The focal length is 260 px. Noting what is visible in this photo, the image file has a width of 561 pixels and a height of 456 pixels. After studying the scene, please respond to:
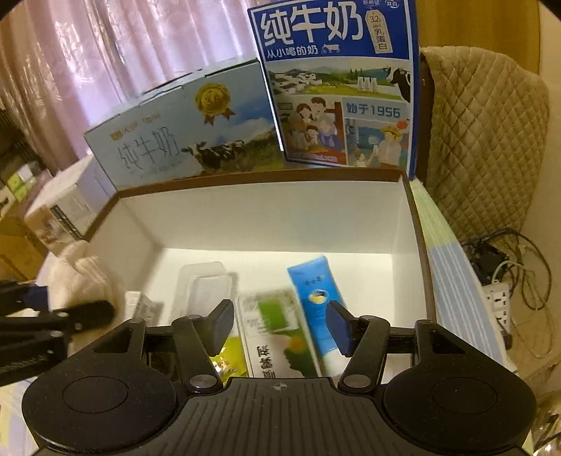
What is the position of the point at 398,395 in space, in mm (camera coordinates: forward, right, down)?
(49, 28, 36)

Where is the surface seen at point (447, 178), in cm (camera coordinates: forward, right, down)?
(42.8, 32.9, -12.8)

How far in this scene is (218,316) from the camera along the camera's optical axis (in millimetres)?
110

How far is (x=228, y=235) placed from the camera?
312 mm

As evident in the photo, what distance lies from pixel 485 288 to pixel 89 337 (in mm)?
638

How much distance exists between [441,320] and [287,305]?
0.156 metres

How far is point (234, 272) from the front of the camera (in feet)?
1.027

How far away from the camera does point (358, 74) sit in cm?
27.2

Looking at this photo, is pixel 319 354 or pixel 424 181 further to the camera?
pixel 424 181

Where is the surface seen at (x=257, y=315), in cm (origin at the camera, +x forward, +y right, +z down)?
(22.7, -2.0, 6.5)

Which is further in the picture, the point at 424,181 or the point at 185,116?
the point at 424,181

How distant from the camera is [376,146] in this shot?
1.121 feet

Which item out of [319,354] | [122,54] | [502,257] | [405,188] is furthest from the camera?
[122,54]

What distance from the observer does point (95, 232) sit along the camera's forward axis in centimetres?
26.2

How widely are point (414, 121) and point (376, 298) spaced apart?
0.758 ft

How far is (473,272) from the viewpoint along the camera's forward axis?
239 millimetres

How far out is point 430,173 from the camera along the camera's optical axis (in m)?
0.431

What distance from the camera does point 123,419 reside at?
0.038m

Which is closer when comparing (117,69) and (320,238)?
(320,238)

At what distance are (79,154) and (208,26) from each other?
1.062m

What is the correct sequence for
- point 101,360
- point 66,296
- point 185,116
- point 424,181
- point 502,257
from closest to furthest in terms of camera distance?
point 101,360
point 66,296
point 185,116
point 424,181
point 502,257

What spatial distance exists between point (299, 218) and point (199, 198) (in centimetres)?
10.9

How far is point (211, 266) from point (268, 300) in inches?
4.61
